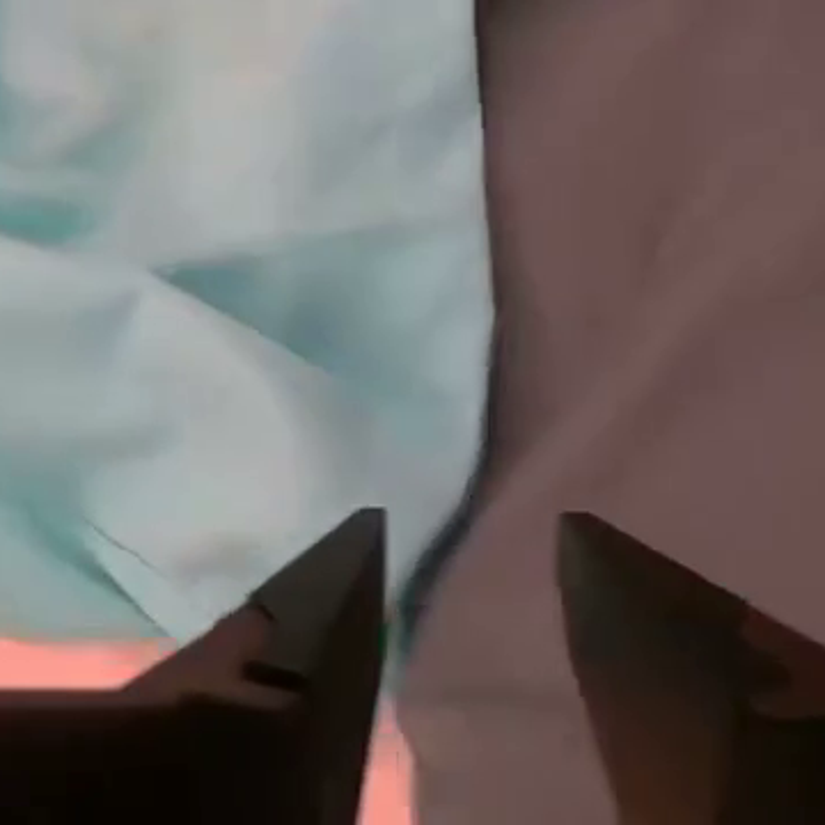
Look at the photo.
Prompt: The turquoise cloth at <76, 344>: how far in front of the fingers, along the direction the hand points? (Unit: cm)
Response: about 12.8 centimeters

Prompt: What's the left-right separation from the fingertips to the turquoise cloth at <76, 344>? (Unit: cm)
Response: left 11.1 centimeters

